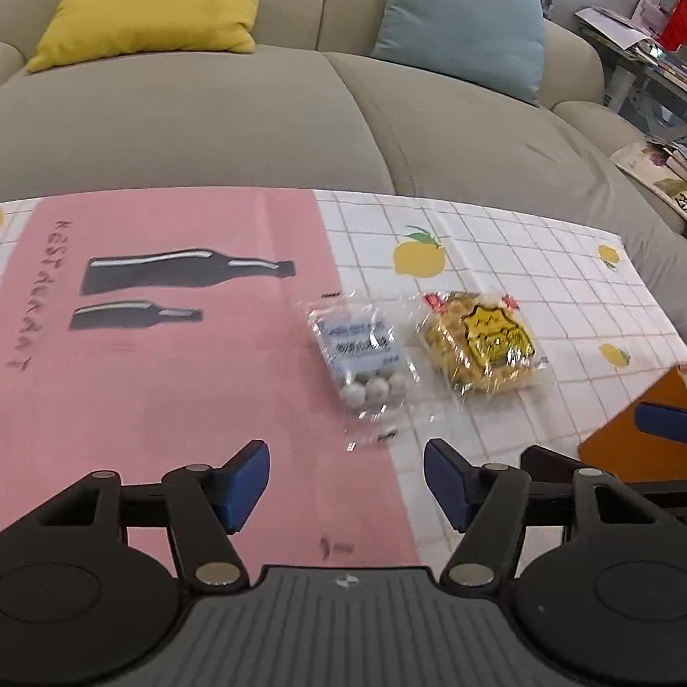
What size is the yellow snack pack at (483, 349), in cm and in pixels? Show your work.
Actual span ~ 8.7 cm
Opposite edges: (454, 291), (504, 390)
Apparent span = sqrt((504 - 454)**2 + (390 - 291)**2) = 111 px
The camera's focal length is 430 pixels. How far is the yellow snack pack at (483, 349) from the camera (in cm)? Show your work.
Distance = focal length * actual span / apparent span = 430 * 8.7 / 111 = 33.7 cm
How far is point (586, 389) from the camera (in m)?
0.351
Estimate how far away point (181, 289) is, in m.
0.313
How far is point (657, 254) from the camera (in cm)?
71.6
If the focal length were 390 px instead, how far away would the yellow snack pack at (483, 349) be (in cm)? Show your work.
Distance = focal length * actual span / apparent span = 390 * 8.7 / 111 = 30.6 cm
